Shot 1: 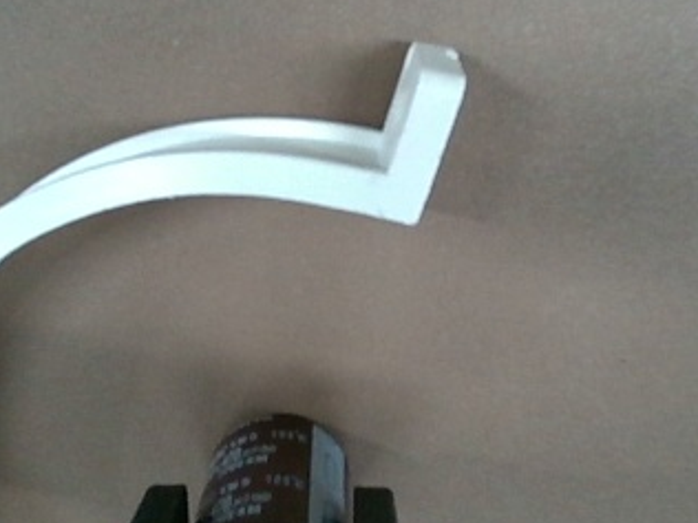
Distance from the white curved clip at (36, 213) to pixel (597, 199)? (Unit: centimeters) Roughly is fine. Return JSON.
{"value_cm": 10}
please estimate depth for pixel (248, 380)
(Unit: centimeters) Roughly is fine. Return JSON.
{"value_cm": 17}
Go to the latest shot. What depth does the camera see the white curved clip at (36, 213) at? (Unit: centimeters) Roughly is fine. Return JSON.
{"value_cm": 13}
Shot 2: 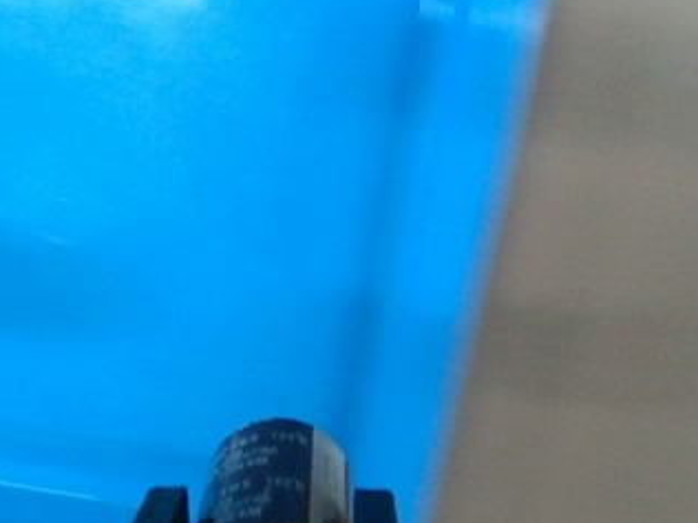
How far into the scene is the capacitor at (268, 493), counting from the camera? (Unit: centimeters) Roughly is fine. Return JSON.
{"value_cm": 15}
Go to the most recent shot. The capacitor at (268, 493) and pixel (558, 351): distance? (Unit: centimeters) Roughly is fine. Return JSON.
{"value_cm": 18}
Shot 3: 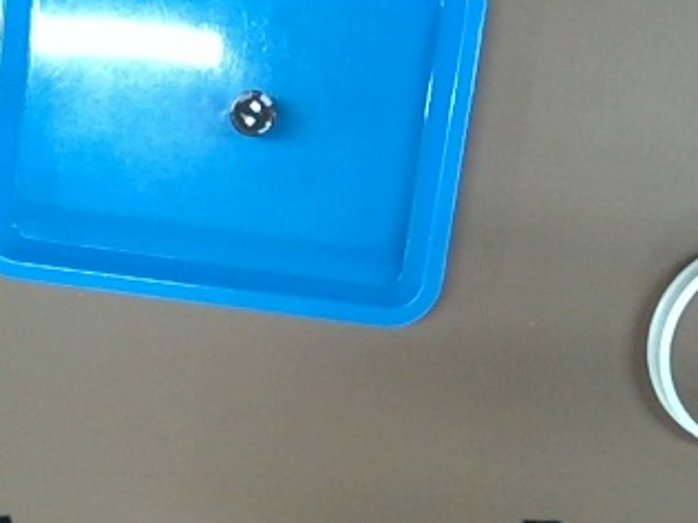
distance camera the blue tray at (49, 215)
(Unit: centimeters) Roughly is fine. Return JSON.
{"value_cm": 61}
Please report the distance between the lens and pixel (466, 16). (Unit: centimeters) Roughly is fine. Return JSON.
{"value_cm": 58}
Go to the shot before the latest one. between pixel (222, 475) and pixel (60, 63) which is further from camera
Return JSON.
{"value": "pixel (60, 63)"}
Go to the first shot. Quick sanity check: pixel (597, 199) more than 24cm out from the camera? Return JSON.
{"value": false}
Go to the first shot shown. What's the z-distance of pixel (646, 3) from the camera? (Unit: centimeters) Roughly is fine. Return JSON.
{"value_cm": 15}
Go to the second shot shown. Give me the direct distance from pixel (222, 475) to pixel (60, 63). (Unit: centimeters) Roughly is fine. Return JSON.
{"value_cm": 17}
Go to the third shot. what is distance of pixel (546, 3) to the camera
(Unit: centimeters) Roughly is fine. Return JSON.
{"value_cm": 61}
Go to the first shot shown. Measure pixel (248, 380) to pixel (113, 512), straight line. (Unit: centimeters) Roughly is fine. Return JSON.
{"value_cm": 4}
